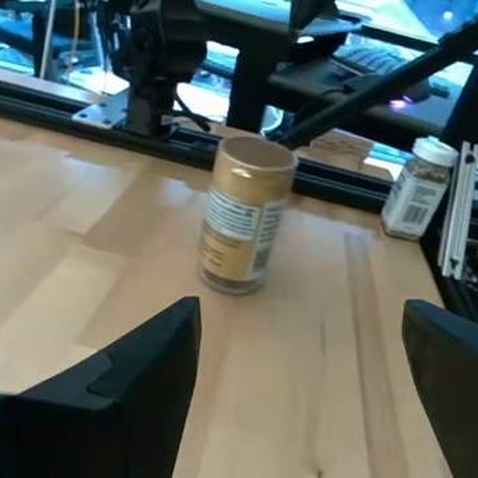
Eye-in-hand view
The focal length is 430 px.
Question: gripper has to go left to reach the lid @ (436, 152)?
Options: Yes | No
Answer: No

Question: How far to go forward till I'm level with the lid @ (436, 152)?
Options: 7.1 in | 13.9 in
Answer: 13.9 in

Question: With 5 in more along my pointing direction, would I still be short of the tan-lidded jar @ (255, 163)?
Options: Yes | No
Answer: Yes

